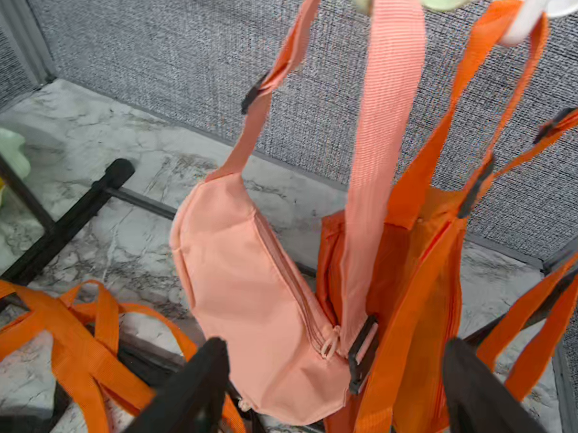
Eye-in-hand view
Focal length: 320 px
In the gripper's forward direction, the gap from the tips to the pink bag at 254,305 measures 16.6 cm.
The separation between the fingertips and the zip at 295,281 measures 22.8 cm.
For alignment with the pink bag, the direction of travel is left.
